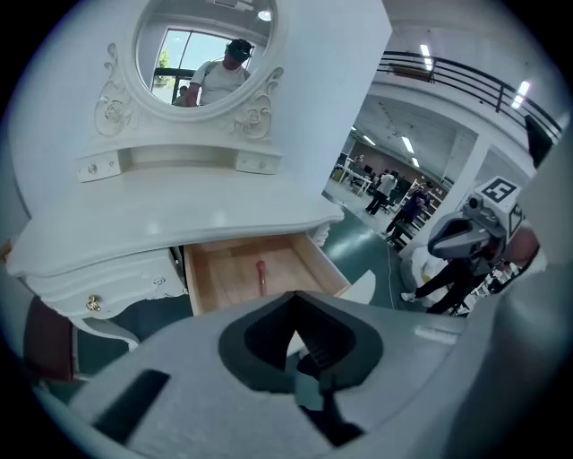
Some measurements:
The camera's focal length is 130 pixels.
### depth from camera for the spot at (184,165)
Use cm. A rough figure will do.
37 centimetres.

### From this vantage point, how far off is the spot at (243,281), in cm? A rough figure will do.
31 centimetres.

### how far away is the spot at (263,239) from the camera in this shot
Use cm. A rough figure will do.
43 centimetres.

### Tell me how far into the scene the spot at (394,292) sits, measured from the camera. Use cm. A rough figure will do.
137 centimetres.

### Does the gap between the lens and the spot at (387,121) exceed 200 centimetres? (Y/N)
Y.

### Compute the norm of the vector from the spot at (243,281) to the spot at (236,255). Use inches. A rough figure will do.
3 inches.

